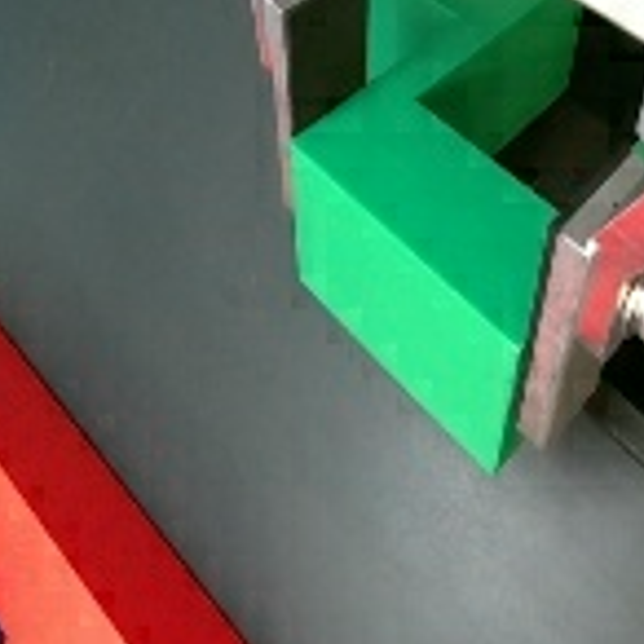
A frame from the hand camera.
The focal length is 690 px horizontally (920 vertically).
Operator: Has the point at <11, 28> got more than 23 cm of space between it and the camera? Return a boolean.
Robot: true
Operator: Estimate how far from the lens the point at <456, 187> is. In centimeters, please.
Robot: 15.5
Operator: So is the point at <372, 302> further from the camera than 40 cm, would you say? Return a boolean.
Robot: false
